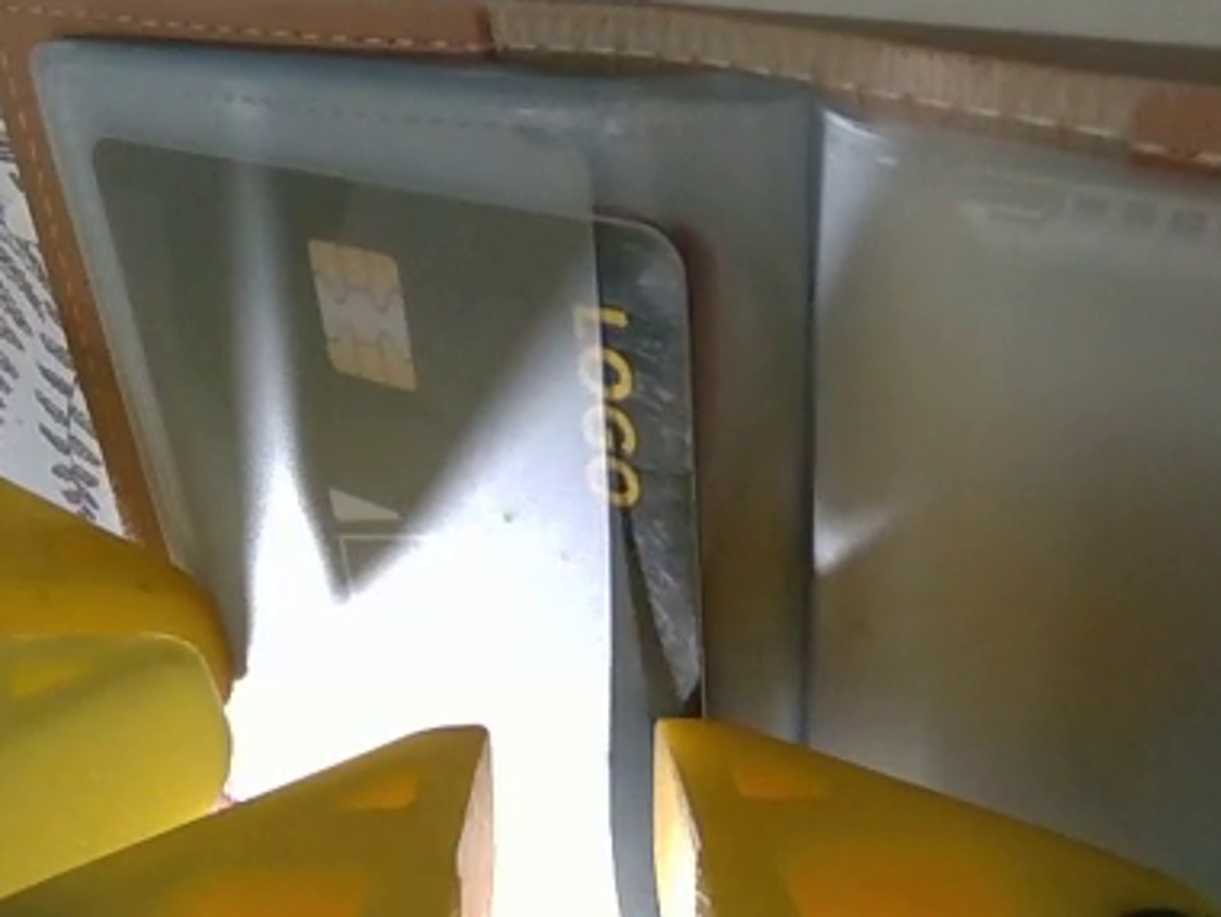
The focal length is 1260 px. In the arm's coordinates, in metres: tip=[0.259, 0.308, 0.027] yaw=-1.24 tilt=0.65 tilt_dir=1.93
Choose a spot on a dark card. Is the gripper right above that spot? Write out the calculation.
Dark card: pixel (456, 405)
Going straight down, the gripper lands at: (620, 737)
Error right in the image ≈ -0.014 m
Error up in the image ≈ 0.026 m
Image right, in the arm's axes = (cos(yaw), sin(yaw)) = (cos(-1.24), sin(-1.24)) = (0.325, -0.946)
Image up, in the arm's axes = (-sin(yaw), cos(yaw)) = (0.946, 0.325)
Move = error right * image right + error up * image up = -0.014 * (0.325, -0.946) + 0.026 * (0.946, 0.325) = (0.020, 0.022) m
New position = tip + move = (0.259, 0.308) + (0.020, 0.022) = (0.279, 0.330) m
Length of the move = sqrt(0.020^2 + 0.022^2) = 0.030 m
Lined up (within 0.02 m)? 0.030 >= 0.02, so no
